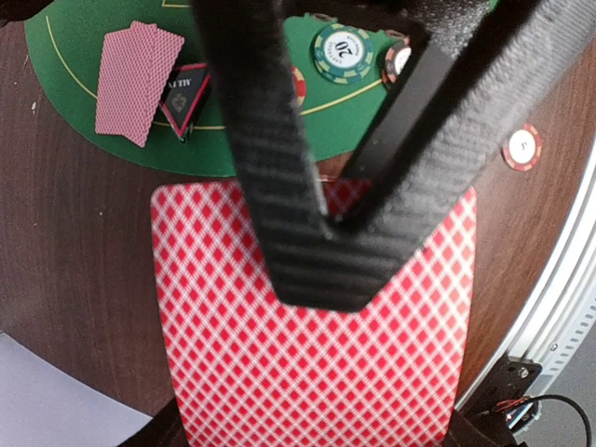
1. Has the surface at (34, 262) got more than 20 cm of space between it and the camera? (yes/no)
yes
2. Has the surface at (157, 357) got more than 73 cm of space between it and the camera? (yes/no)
no
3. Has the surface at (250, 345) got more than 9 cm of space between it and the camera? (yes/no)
no
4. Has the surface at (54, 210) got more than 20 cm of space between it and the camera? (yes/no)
yes
